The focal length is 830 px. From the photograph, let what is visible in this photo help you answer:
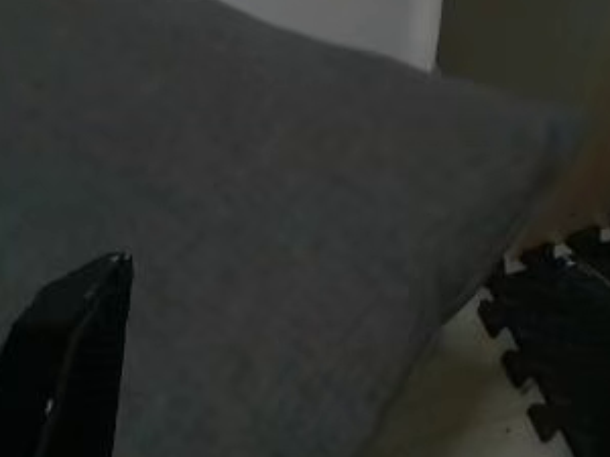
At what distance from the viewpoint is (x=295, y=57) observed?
1.146 feet

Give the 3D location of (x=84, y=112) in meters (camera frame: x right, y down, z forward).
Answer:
(-0.089, -0.047, 0.331)

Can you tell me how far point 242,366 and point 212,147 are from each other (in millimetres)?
88

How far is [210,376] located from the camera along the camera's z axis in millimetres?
275

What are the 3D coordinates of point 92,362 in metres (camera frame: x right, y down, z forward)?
(-0.023, 0.015, 0.092)

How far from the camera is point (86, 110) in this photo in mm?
331

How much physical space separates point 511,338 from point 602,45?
0.333 m

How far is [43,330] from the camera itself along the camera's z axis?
0.089 m

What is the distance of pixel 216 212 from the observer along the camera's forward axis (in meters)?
0.302

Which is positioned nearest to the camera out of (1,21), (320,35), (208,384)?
(208,384)

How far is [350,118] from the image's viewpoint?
326 mm

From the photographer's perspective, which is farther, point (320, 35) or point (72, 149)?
point (320, 35)

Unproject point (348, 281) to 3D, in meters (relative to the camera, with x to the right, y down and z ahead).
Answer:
(0.015, 0.018, 0.294)

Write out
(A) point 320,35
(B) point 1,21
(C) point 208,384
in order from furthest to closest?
(A) point 320,35 → (B) point 1,21 → (C) point 208,384

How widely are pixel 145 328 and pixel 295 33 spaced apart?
0.162m

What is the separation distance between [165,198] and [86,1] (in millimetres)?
131

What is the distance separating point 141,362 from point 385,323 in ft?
0.280

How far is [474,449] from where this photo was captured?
797 millimetres

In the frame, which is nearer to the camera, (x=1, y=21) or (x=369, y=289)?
(x=369, y=289)

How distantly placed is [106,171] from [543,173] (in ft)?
0.582

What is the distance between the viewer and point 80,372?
0.087m

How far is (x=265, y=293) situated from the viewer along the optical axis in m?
0.288
